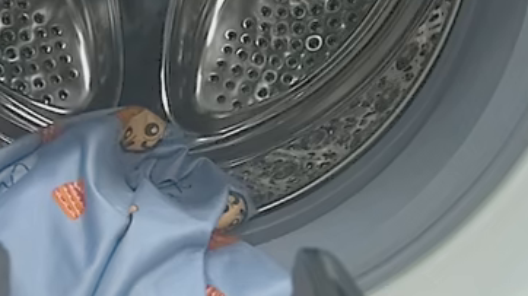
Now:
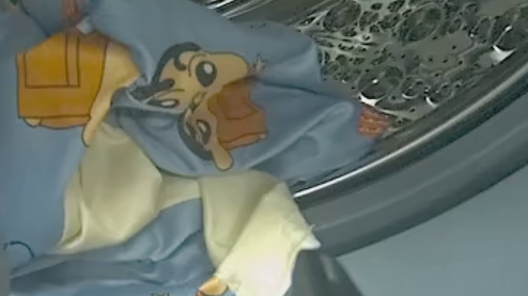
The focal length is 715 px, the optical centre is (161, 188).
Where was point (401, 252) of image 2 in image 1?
[318, 232]
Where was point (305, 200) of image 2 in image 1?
[264, 215]
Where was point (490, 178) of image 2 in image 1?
[364, 183]
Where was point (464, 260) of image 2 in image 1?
[349, 227]
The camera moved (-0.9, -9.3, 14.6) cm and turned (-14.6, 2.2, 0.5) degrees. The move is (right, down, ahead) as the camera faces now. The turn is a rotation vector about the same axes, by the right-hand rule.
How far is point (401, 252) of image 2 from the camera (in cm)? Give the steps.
Same point in image 1: (318, 232)
Lens distortion: small
Corrected for the turn = (318, 232) rotated by (14.6, -2.2, -0.5) degrees = (291, 47)
Shift in y = 47 - 252 = -205 px
Pixels from centre = 47 - 188 = -141 px
Depth = (focal length × move down - pixels from centre × move ahead) / shift = (715 × (-9.3) - (-141) × 14.6) / (-205) = (-6649.5 - (-2058.6)) / (-205) = -4590.9 / (-205) = 22.4 cm
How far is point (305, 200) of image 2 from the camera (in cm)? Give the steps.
Same point in image 1: (264, 215)
Lens distortion: small
Corrected for the turn = (264, 215) rotated by (14.6, -2.2, -0.5) degrees = (237, 30)
Shift in y = 30 - 200 = -170 px
Pixels from centre = 30 - 188 = -158 px
Depth = (focal length × move down - pixels from centre × move ahead) / shift = (715 × (-9.3) - (-158) × 14.6) / (-170) = (-6649.5 - (-2306.8)) / (-170) = -4342.7 / (-170) = 25.5 cm
